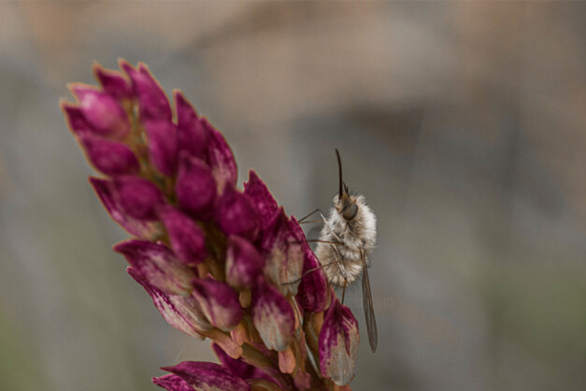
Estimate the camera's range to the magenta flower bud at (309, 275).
About 7.4 centimeters.
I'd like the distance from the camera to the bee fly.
About 8.3 centimeters.
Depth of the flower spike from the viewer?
About 6.7 centimeters.
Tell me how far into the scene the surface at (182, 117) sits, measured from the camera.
About 6.5 centimeters.
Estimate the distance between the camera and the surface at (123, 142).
About 6.5 centimeters.
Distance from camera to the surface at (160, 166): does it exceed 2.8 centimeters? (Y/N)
Y.
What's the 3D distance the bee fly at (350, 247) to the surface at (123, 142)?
About 2.5 centimeters.
